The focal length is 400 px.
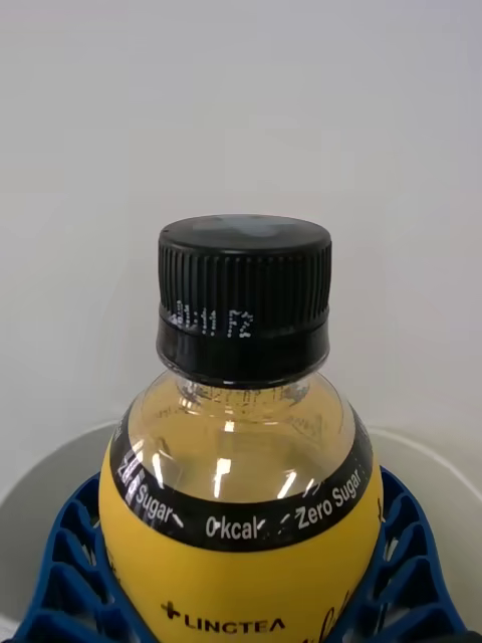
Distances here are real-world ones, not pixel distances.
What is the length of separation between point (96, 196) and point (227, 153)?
121 millimetres

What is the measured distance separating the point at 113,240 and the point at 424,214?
10.16 inches

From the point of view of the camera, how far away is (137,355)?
383 mm

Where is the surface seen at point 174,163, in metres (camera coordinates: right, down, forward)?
(-0.053, -0.135, 0.329)

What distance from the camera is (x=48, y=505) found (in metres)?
0.378

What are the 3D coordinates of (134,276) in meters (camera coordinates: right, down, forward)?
(-0.093, -0.043, 0.356)

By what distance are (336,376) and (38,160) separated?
0.322 metres

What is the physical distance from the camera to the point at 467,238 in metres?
0.294

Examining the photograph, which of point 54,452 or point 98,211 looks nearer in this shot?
point 98,211

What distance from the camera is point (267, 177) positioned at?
0.321 metres

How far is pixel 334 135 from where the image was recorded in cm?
30.1

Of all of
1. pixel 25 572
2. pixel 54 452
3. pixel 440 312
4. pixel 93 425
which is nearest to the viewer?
pixel 440 312

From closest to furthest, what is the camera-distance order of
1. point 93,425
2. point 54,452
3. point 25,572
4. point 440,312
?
point 440,312
point 25,572
point 54,452
point 93,425

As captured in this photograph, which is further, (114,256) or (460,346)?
(114,256)

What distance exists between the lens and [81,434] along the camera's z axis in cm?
41.7

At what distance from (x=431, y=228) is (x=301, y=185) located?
10.5 cm

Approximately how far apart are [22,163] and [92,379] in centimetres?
21.3

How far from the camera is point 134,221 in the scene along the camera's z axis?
0.346 meters

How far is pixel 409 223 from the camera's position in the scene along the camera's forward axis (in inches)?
11.91

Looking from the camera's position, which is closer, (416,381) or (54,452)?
(416,381)

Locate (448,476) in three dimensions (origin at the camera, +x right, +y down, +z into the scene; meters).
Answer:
(0.166, 0.120, 0.307)

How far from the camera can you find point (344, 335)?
0.326 m

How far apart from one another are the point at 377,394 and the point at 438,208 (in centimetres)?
15.6
